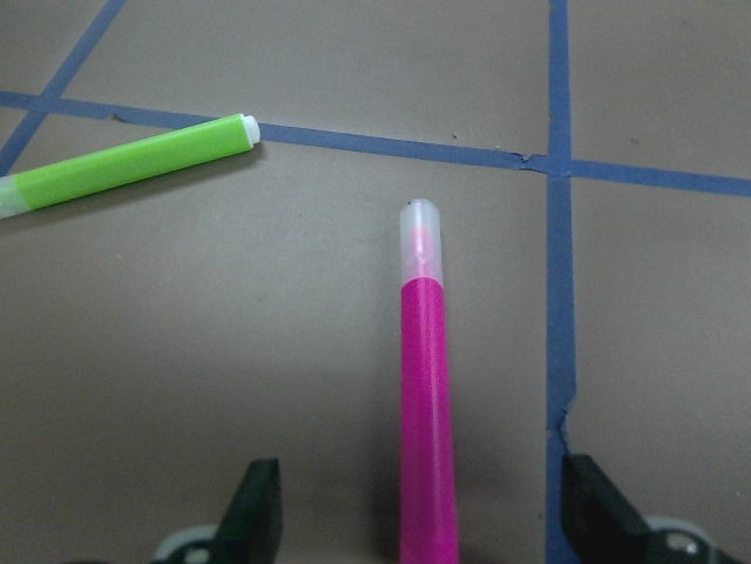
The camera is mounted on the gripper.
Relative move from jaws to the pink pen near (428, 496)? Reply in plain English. For the tool tip to get to the pink pen near (428, 496), move it 0.3 centimetres right, 0.3 centimetres down and 0.5 centimetres back.
